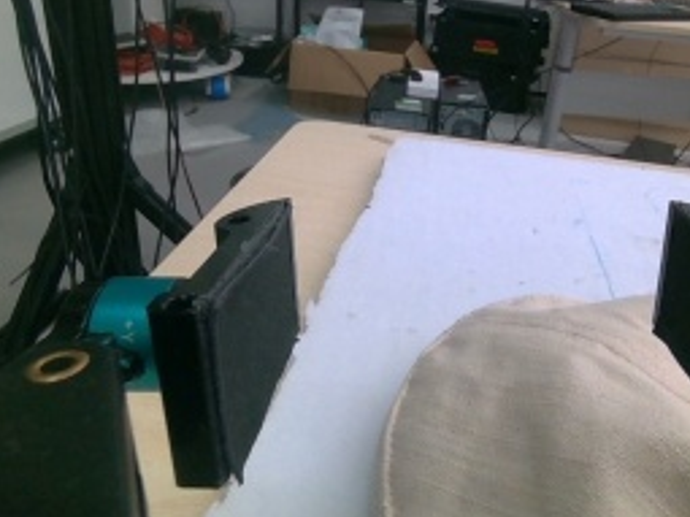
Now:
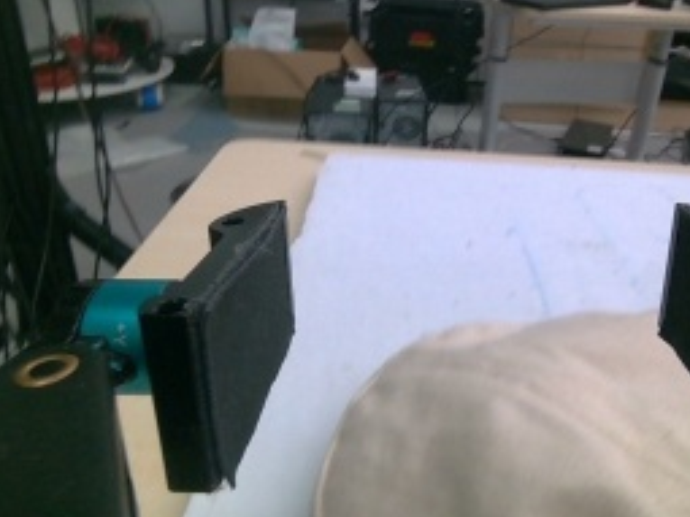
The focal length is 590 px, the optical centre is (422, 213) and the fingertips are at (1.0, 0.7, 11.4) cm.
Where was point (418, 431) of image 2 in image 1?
[492, 381]
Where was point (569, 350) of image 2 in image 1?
[645, 321]
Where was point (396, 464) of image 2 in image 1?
[469, 409]
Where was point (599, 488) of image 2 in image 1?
[683, 441]
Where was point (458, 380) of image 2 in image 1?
[534, 337]
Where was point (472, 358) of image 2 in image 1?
[547, 319]
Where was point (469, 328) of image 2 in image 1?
[540, 299]
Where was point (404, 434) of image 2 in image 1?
[478, 383]
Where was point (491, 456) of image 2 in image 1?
[571, 407]
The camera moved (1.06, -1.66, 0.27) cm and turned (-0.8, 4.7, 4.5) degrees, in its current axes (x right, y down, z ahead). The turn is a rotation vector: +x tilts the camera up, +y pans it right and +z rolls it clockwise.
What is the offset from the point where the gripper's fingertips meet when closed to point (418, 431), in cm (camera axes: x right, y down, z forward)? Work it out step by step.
Match in image 1: (492, 381)
Lens distortion: small
Without the rotation = (492, 381) rotated by (0.8, -4.7, -4.5) degrees = (456, 367)
Shift in y = 367 - 431 = -64 px
Pixels from centre = 367 - 213 = 154 px
Depth = (focal length · move down - pixels from centre · move ahead) / shift = (590 · (-1.66) - 154 · 0.27) / (-64) = (-979.4 - 41.58) / (-64) = -1020.98 / (-64) = 16.0 cm
Right of the camera = (x - centre x) · depth / focal length = (418 - 422) · 16.0 / 590 = -0.1 cm
Down from the camera = (y - centre y) · depth / focal length = (431 - 213) · 16.0 / 590 = 5.9 cm
From the fingertips = (right, down, depth) - fingertips = (-0.1, 5.9, 16.0) - (1.0, 0.7, 11.4) = (-1.1, 5.2, 4.6) cm
Between the fingers? no
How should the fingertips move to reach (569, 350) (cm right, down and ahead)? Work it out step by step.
Match in image 1: (645, 321)
Lens distortion: small
Without the rotation = (645, 321) rotated by (0.8, -4.7, -4.5) degrees = (598, 294)
Shift in y = 294 - 350 = -56 px
Pixels from centre = 294 - 213 = 81 px
Depth = (focal length · move down - pixels from centre · move ahead) / shift = (590 · (-1.66) - 81 · 0.27) / (-56) = (-979.4 - 21.87) / (-56) = -1001.27 / (-56) = 17.9 cm
Right of the camera = (x - centre x) · depth / focal length = (569 - 422) · 17.9 / 590 = 4.5 cm
Down from the camera = (y - centre y) · depth / focal length = (350 - 213) · 17.9 / 590 = 4.2 cm
From the fingertips = (right, down, depth) - fingertips = (4.5, 4.2, 17.9) - (1.0, 0.7, 11.4) = (3.5, 3.5, 6.5) cm
Between the fingers? no
